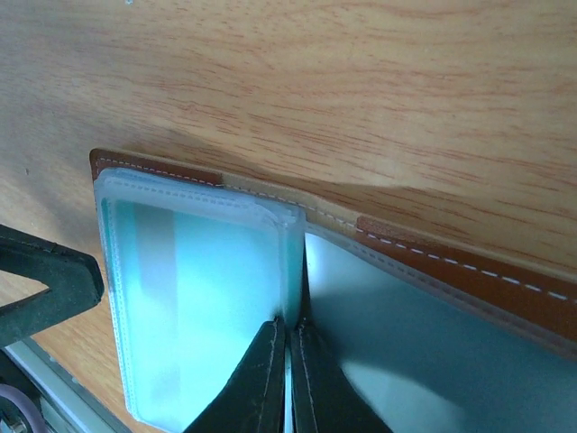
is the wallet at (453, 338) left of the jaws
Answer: No.
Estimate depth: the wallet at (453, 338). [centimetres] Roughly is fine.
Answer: About 7 centimetres.
